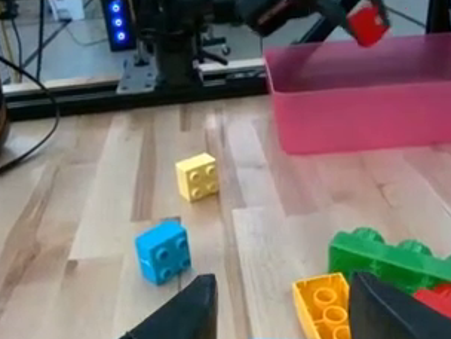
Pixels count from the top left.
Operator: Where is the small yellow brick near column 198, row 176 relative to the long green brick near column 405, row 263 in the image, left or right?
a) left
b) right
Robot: a)
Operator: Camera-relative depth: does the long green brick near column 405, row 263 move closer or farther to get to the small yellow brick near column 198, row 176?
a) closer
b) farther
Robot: b)
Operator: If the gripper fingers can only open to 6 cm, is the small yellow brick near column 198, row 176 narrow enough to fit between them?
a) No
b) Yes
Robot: b)
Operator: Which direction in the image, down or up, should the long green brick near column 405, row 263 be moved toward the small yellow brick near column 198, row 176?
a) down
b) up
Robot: b)
